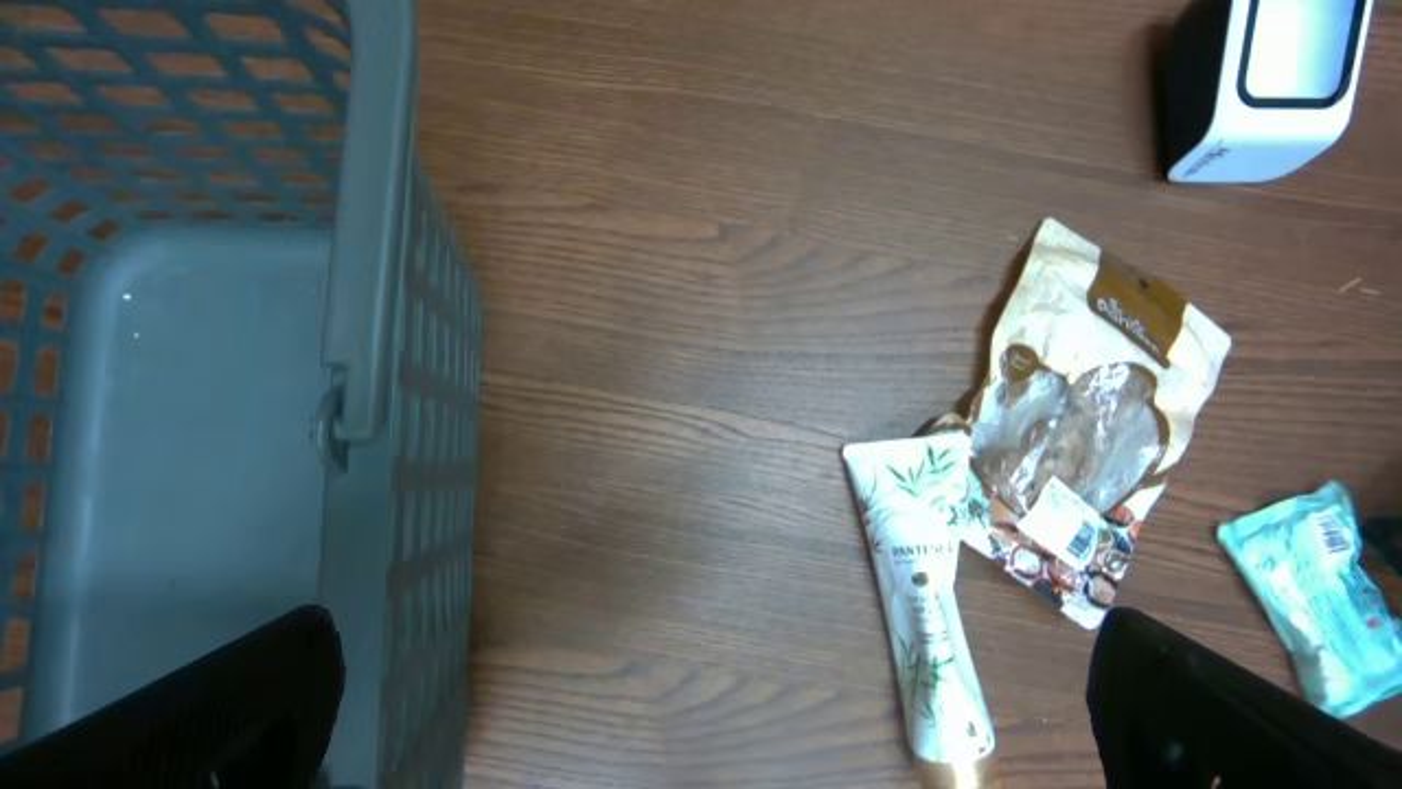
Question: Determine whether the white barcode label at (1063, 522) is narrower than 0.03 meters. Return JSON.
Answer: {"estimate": false}

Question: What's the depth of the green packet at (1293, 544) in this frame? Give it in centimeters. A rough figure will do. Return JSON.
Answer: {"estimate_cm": 46}

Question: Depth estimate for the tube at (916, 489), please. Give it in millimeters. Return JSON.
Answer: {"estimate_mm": 433}

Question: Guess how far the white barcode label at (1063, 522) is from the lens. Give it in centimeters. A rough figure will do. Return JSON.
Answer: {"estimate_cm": 44}

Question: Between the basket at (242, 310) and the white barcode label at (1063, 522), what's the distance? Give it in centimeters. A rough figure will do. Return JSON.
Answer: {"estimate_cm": 53}

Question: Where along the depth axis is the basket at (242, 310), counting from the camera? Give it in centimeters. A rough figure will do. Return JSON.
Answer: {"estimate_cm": 44}

